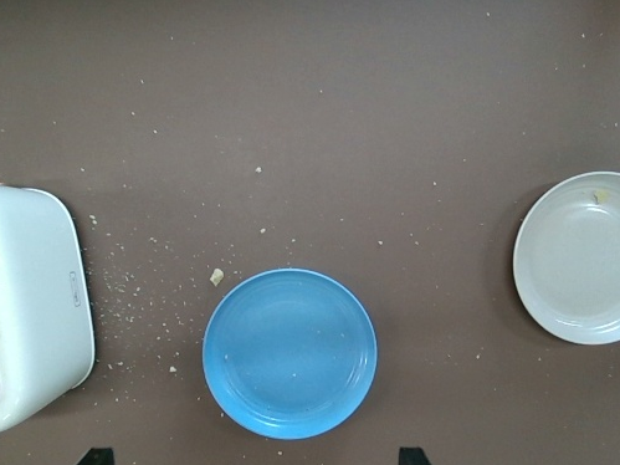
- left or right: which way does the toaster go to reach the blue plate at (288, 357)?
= right
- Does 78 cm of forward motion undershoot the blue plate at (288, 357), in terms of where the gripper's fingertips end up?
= nope
